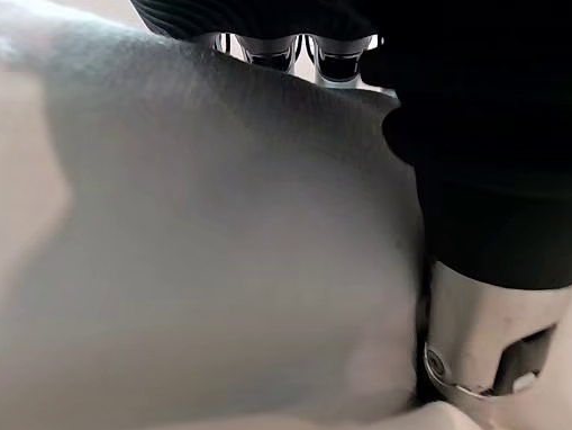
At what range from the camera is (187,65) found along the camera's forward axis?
98mm

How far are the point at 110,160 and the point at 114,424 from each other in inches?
2.44

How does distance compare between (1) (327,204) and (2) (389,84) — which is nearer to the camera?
(2) (389,84)

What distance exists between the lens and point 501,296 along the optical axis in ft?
0.245

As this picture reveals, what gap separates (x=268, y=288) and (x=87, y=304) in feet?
0.130

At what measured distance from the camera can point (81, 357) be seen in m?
0.077

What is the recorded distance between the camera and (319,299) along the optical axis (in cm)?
8.6

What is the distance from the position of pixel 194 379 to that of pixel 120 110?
0.070 meters

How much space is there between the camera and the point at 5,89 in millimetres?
91

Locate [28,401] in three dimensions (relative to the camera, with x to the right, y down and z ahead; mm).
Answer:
(-54, 39, 77)

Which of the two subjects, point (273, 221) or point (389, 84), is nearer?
point (389, 84)

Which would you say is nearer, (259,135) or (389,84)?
(389,84)

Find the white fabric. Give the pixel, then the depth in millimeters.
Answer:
(187, 244), 85 millimeters

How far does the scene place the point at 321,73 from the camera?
13.6 centimetres

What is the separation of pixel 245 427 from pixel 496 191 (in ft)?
0.270

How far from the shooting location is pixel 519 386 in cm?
9.0

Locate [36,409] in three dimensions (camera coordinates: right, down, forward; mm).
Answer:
(-53, 42, 77)

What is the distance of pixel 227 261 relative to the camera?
3.38 inches
